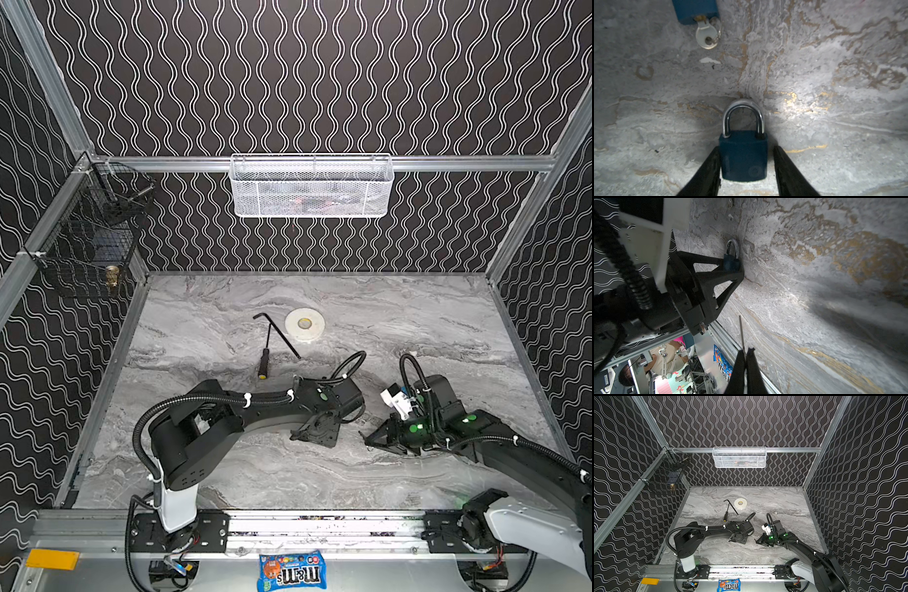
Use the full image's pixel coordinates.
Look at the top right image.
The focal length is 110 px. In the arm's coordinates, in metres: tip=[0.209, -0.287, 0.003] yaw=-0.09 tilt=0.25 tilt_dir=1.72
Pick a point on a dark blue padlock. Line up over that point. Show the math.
Dark blue padlock: at (743, 157)
Where the gripper would land: (747, 155)
Error right in the picture: about -0.002 m
Error up in the picture: about 0.009 m
Picture right, in the arm's axes = (cos(yaw), sin(yaw)) = (cos(-0.09), sin(-0.09)) = (0.996, -0.090)
Picture up, in the arm's axes = (-sin(yaw), cos(yaw)) = (0.090, 0.996)
Move = error right * picture right + error up * picture up = -0.002 * (0.996, -0.090) + 0.009 * (0.090, 0.996) = (-0.001, 0.009) m
Target = tip + move = (0.209, -0.287) + (-0.001, 0.009) = (0.208, -0.278) m
Length of the move = sqrt((-0.001)^2 + 0.009^2) = 0.009 m
Lined up already (within 0.02 m)? 0.009 < 0.02, so yes
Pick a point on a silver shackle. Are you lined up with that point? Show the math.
Silver shackle: at (743, 103)
Where the gripper would land: (747, 155)
Error right in the picture: about -0.002 m
Error up in the picture: about 0.045 m
Picture right, in the arm's axes = (cos(yaw), sin(yaw)) = (cos(-0.09), sin(-0.09)) = (0.996, -0.090)
Picture up, in the arm's axes = (-sin(yaw), cos(yaw)) = (0.090, 0.996)
Move = error right * picture right + error up * picture up = -0.002 * (0.996, -0.090) + 0.045 * (0.090, 0.996) = (0.002, 0.045) m
Target = tip + move = (0.209, -0.287) + (0.002, 0.045) = (0.211, -0.242) m
Length of the move = sqrt(0.002^2 + 0.045^2) = 0.045 m
Lined up (within 0.02 m)? 0.045 >= 0.02, so no
